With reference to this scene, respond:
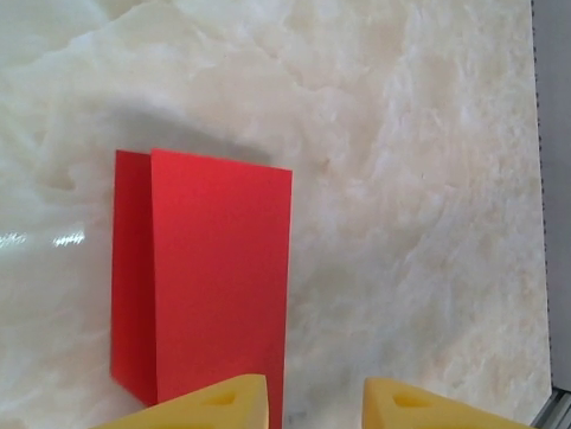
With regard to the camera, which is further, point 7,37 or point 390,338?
point 390,338

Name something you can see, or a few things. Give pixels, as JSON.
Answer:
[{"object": "sheet", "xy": [220, 271]}]

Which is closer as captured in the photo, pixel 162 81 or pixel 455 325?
pixel 162 81

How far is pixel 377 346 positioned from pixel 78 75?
0.253m

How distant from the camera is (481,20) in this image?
435 mm

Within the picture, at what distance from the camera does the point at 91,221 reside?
0.650 feet

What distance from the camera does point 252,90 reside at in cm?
25.3

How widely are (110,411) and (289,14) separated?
0.224 metres

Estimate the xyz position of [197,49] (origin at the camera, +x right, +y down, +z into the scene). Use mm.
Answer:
(-42, -80, 230)

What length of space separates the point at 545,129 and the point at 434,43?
1.075 feet

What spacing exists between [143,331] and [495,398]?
1.417 feet

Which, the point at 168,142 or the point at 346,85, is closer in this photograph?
the point at 168,142

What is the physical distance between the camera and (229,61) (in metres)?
0.242

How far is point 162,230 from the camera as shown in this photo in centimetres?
16.5

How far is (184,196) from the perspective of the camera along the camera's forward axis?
170mm

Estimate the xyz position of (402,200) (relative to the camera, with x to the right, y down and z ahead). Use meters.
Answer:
(0.088, -0.010, 0.349)

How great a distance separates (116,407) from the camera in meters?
0.205

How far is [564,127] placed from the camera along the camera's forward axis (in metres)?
0.593
